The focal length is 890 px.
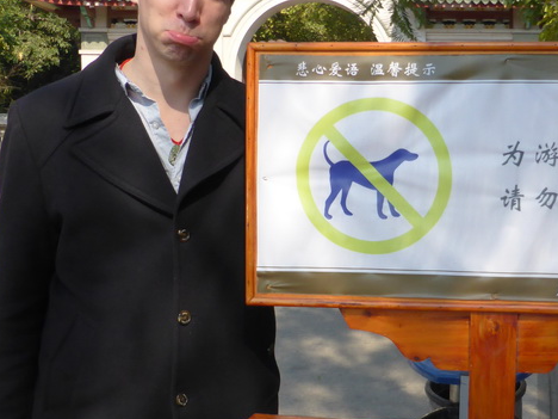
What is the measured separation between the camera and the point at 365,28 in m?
20.4

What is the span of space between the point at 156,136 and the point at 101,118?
11 cm

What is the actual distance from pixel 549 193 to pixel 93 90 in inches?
35.3

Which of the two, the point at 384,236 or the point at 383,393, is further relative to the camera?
the point at 383,393

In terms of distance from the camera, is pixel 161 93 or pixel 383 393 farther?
pixel 383 393

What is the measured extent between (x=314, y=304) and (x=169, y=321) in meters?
0.28

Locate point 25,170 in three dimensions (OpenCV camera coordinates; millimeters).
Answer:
(-455, -70, 1705)

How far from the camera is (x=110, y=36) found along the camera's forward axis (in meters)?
19.7

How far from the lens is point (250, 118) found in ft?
5.83

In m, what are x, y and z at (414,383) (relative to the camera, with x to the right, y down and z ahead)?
(0.87, 1.12, 5.63)

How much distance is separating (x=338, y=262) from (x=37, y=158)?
0.59m

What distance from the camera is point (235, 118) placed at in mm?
1847

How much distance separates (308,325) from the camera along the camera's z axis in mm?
7423

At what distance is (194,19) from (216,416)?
768 mm

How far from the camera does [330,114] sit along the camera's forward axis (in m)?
1.77

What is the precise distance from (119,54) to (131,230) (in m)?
0.40

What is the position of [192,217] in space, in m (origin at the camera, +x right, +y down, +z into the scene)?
(-0.16, 0.02, 1.77)

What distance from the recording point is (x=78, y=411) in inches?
68.8

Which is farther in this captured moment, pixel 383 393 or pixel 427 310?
pixel 383 393

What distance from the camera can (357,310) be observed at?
180 centimetres

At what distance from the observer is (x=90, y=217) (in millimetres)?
1721
